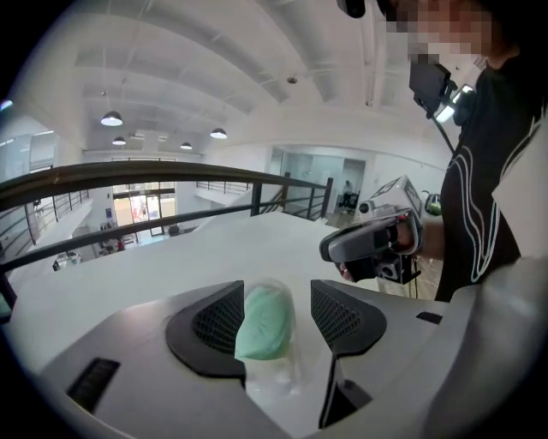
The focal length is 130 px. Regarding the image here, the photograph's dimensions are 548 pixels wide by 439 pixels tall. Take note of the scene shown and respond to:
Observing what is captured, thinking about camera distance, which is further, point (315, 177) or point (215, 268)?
point (315, 177)

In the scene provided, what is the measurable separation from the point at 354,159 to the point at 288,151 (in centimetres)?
331.9

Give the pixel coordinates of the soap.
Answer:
[264,324]

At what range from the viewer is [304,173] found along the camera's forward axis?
6.472 m

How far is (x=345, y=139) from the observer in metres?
3.445

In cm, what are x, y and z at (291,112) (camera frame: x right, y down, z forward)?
(56.6, -398.7, 408.0)

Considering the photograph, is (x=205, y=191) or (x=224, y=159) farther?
(x=205, y=191)

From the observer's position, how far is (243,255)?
1.429 feet

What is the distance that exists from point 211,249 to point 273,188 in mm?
4200

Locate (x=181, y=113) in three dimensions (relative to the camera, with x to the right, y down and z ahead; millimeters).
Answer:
(-4270, -4682, 4034)

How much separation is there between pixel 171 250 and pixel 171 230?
8995mm

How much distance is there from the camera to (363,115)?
293.6 centimetres

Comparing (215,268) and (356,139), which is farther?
(356,139)

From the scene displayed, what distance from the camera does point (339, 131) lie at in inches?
136.61

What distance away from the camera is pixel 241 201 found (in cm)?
332.8

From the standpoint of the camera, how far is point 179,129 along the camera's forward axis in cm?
524.9

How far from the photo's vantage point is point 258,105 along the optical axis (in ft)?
14.405

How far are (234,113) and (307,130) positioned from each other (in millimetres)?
3664
